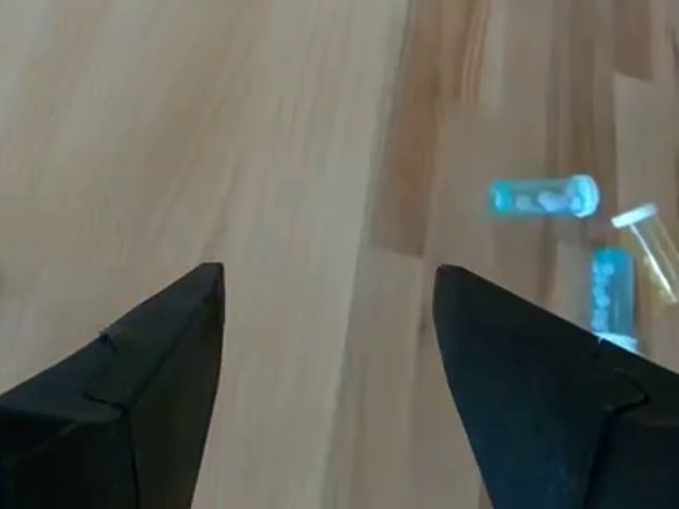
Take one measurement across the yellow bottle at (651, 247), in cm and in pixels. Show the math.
Actual span ~ 6.9 cm
Endpoints: (631, 208), (678, 300)
Apparent span = sqrt((678 - 631)**2 + (300 - 208)**2) = 103 px
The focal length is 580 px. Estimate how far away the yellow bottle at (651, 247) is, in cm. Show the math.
Distance = focal length * actual span / apparent span = 580 * 6.9 / 103 = 38.9 cm
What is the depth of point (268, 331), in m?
0.20
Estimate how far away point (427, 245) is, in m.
0.37
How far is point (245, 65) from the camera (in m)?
0.23
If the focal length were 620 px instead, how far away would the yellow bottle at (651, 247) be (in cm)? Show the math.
Distance = focal length * actual span / apparent span = 620 * 6.9 / 103 = 41.5 cm
